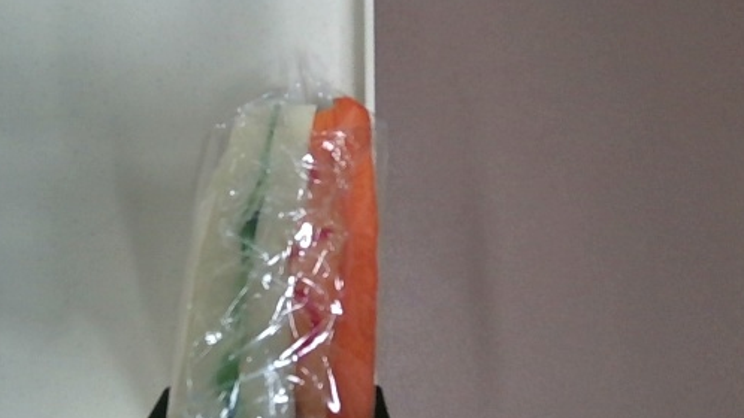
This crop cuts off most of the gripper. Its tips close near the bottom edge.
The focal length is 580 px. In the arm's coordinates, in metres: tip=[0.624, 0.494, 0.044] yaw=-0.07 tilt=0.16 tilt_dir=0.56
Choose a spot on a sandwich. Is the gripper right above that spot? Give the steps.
Sandwich: pixel (277, 332)
Going straight down, the gripper lands at: (276, 410)
Error right in the picture ≈ -0.001 m
Error up in the picture ≈ 0.029 m
Picture right, in the arm's axes = (cos(yaw), sin(yaw)) = (cos(-0.07), sin(-0.07)) = (0.998, -0.070)
Picture up, in the arm's axes = (-sin(yaw), cos(yaw)) = (0.070, 0.998)
Move = error right · picture right + error up · picture up = -0.001 · (0.998, -0.070) + 0.029 · (0.070, 0.998) = (0.001, 0.029) m
New position = tip + move = (0.624, 0.494) + (0.001, 0.029) = (0.625, 0.523) m
Distance to move = √(0.001² + 0.029²) = 0.029 m
Lined up (within 0.02 m)? 0.029 ≥ 0.02, so no
